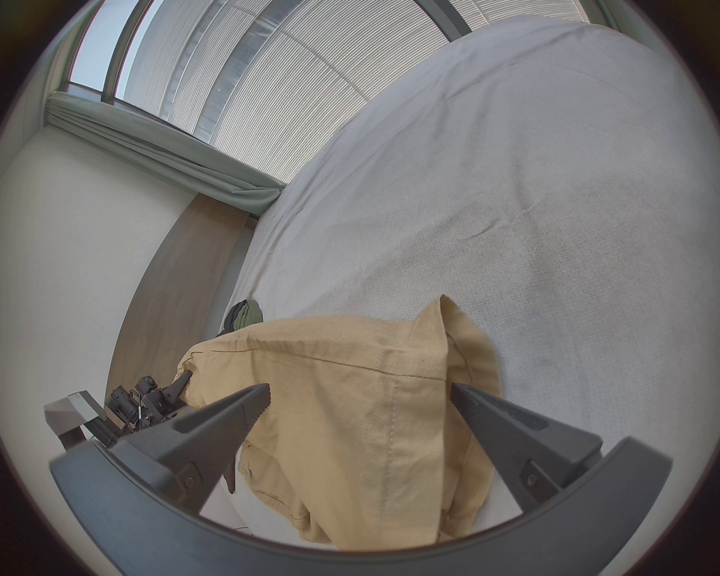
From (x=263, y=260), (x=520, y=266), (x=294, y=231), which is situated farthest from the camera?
(x=263, y=260)

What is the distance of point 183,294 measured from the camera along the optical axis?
30.10 inches

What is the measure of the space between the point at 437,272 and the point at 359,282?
94mm

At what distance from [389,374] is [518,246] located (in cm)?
12.2

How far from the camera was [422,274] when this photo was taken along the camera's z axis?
16.4 centimetres

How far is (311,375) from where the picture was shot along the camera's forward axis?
116mm

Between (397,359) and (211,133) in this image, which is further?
(211,133)

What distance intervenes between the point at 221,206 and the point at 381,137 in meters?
1.219

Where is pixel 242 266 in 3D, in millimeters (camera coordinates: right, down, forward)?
(-647, -120, 978)

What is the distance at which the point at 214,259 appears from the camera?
94.5cm

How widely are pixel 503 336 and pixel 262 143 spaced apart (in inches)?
52.24

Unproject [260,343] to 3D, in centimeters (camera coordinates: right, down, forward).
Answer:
(-8.6, 4.9, 15.6)

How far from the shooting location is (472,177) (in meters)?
0.157

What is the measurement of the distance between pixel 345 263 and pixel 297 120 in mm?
1090

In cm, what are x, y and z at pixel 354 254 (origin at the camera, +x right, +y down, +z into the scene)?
(-0.5, -4.4, 25.0)

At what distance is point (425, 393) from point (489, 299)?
0.083m

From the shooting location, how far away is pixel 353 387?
9.1cm

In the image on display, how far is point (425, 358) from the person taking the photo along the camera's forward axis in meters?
0.079

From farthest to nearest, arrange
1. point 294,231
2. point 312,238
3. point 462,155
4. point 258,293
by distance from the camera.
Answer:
point 258,293, point 294,231, point 312,238, point 462,155

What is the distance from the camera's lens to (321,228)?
1.211 ft

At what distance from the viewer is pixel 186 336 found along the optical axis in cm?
71.2

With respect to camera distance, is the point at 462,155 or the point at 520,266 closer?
the point at 520,266

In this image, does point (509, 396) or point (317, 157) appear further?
point (317, 157)
